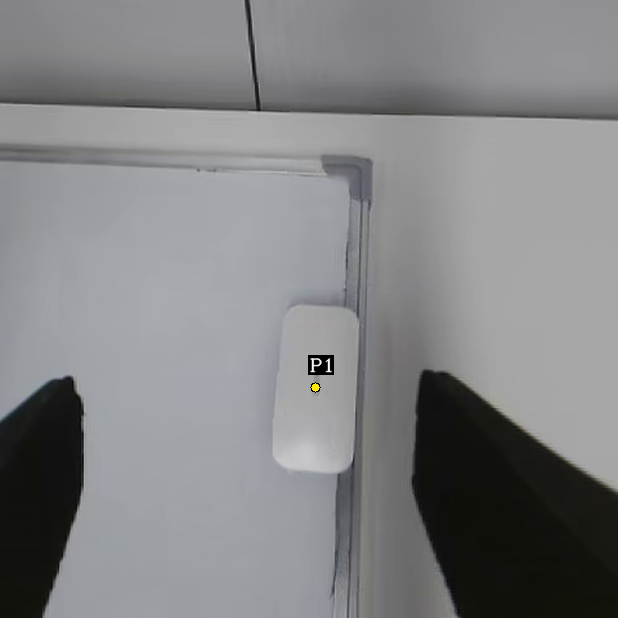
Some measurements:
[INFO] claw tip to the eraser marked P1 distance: 392 millimetres
